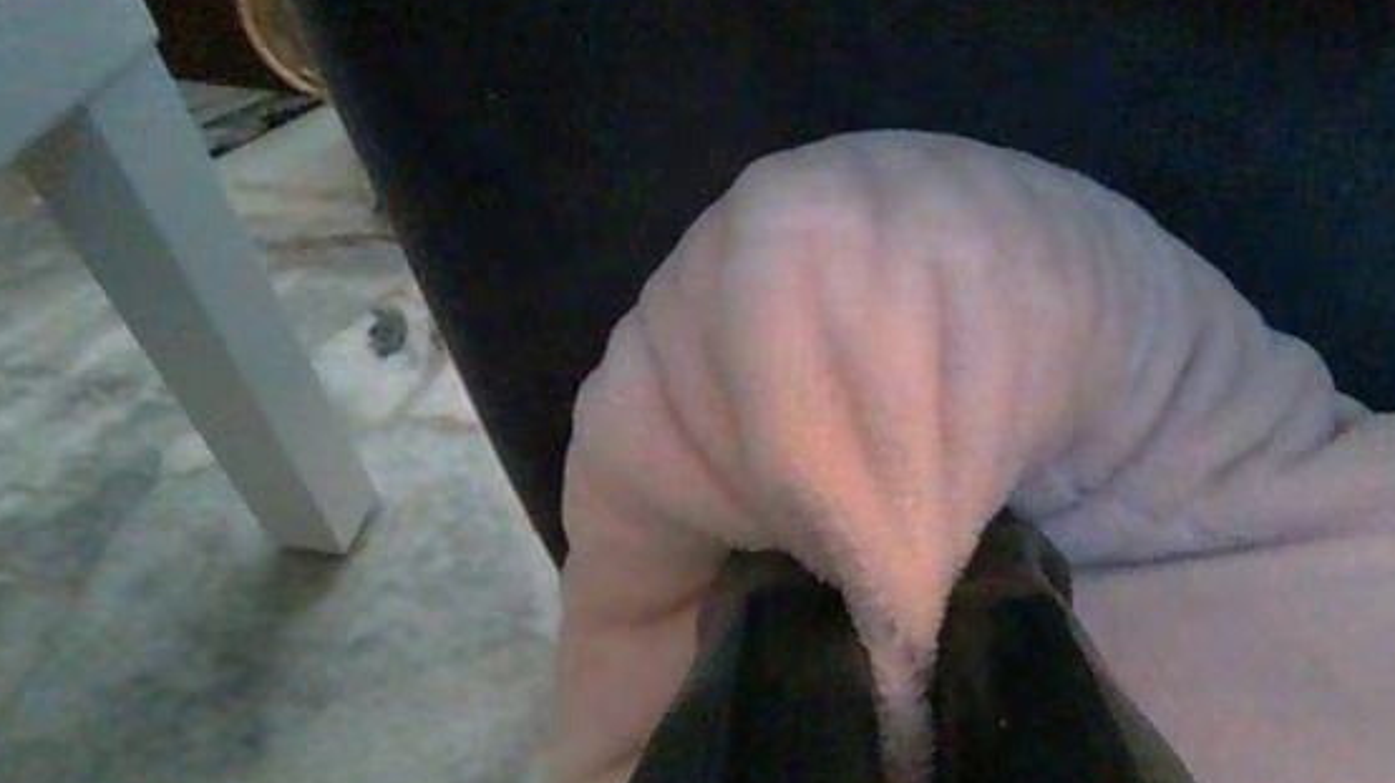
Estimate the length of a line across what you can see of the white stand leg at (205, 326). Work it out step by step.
Actual size ≈ 6.9 cm
Edge pixels: (154, 361), (270, 284)
Apparent size = √((270 − 154)² + (361 − 284)²) = 139 px
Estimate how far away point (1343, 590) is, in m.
0.104
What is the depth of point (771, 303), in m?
0.079
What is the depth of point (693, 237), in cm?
9.1
